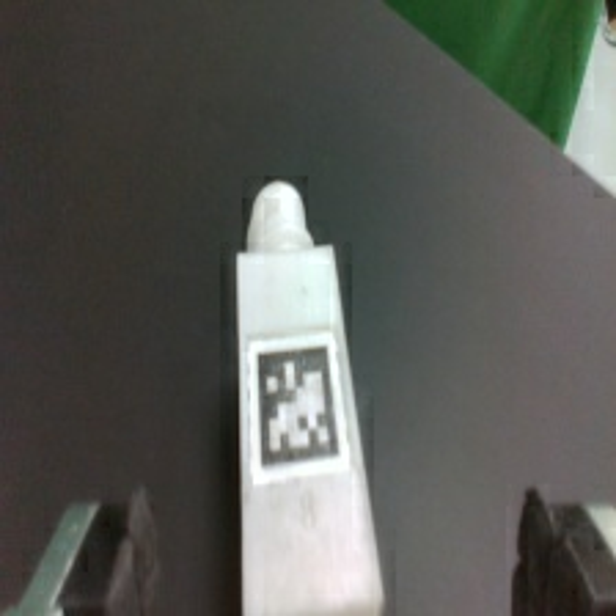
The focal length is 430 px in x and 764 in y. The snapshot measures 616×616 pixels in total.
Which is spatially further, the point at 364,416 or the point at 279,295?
the point at 364,416

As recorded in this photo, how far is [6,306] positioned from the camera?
15.7cm

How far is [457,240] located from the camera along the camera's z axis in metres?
0.184

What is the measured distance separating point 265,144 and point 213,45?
55 mm

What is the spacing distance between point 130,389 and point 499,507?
12.2 centimetres

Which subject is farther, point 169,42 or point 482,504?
point 169,42

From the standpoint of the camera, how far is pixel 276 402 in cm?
11.0

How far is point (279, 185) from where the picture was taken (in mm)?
151

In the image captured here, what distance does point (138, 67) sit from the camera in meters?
0.219

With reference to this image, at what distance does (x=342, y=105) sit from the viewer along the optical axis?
217 millimetres

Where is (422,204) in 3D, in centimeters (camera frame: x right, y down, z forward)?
(4.9, -2.5, 19.2)

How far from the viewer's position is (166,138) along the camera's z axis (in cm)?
19.9

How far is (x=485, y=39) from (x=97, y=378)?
2.104ft

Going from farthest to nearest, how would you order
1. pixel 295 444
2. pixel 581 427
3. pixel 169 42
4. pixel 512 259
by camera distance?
pixel 169 42 → pixel 512 259 → pixel 581 427 → pixel 295 444

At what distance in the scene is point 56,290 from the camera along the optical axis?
16.1 centimetres

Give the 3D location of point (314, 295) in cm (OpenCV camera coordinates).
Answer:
(0.1, -0.1, 12.4)

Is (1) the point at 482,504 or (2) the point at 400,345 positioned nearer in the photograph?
(1) the point at 482,504

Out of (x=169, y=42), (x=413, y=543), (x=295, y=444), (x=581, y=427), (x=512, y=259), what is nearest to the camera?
(x=295, y=444)

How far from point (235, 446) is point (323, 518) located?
0.166 ft

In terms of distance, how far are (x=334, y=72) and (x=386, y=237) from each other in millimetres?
72

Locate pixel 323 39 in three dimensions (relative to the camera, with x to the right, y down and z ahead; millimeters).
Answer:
(6, -81, 239)

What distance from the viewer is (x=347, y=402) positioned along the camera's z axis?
111mm
